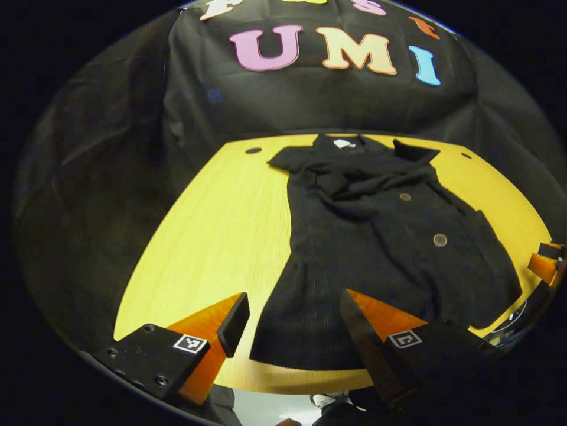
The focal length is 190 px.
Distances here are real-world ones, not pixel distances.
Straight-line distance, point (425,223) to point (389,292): 5.2in.
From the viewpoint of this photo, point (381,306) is 3.9in away.
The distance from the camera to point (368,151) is 15.0in.
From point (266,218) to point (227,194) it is 4.5in.
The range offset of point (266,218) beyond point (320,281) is 3.7in.
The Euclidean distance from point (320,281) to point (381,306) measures 3.6in.
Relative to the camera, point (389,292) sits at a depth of 6.2in.
